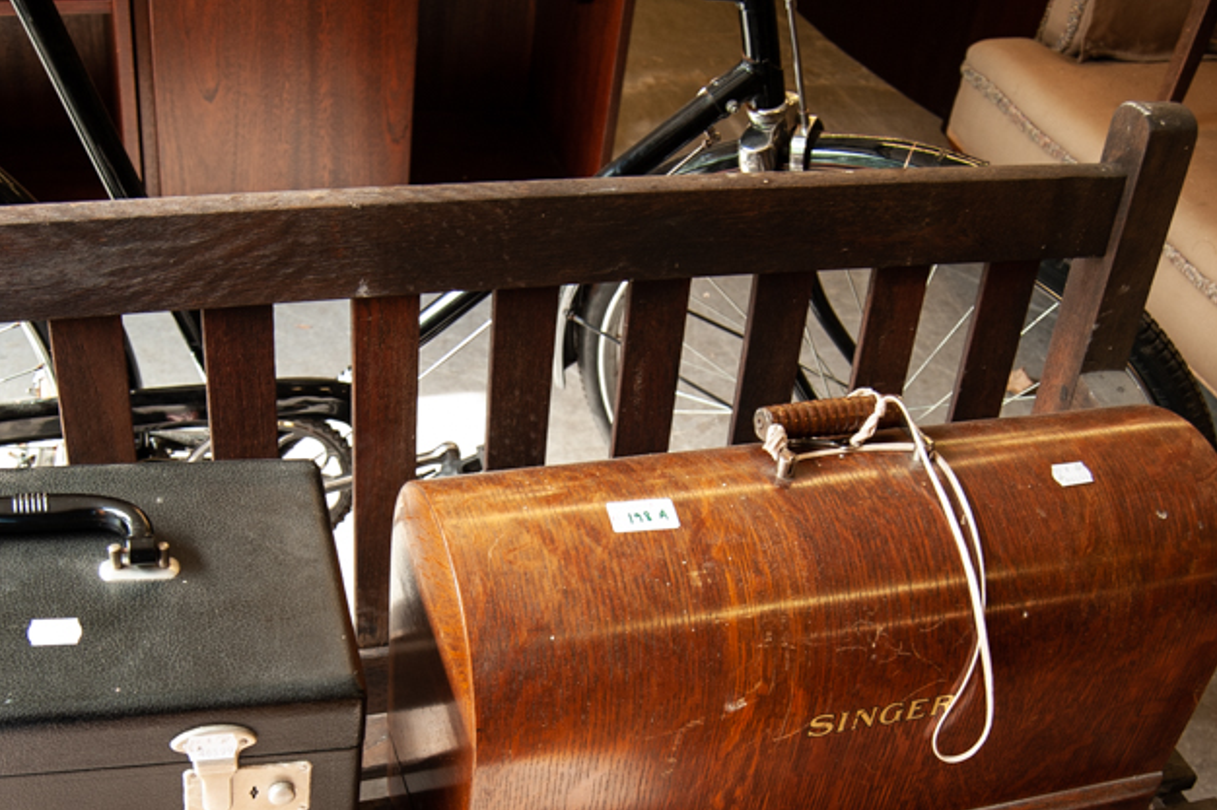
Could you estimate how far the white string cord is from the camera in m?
About 0.962m.
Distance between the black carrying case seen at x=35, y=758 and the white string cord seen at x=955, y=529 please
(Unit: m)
~0.470m
